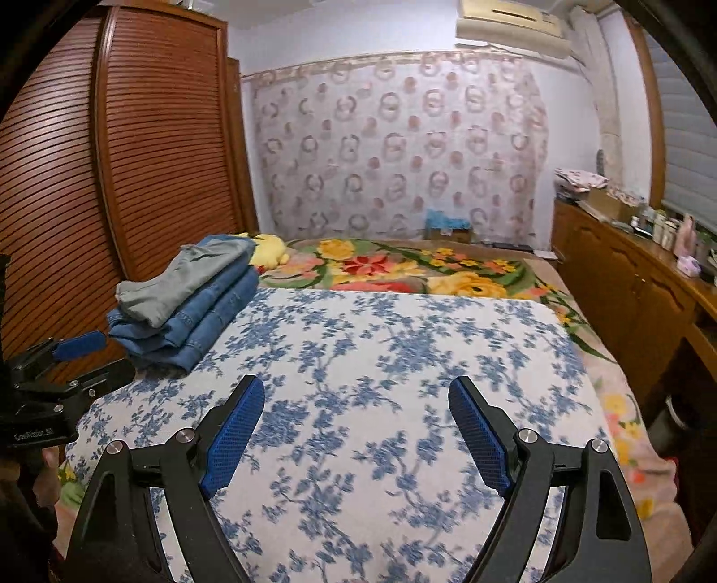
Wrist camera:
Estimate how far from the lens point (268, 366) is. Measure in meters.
~0.402 meters.
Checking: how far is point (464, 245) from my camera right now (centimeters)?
~142.4 centimeters.
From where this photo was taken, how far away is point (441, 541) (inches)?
~7.2 inches.
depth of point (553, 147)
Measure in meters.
~1.402 meters.
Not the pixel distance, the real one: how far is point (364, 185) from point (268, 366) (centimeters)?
~188.6 centimeters.
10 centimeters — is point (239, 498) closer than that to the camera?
No.
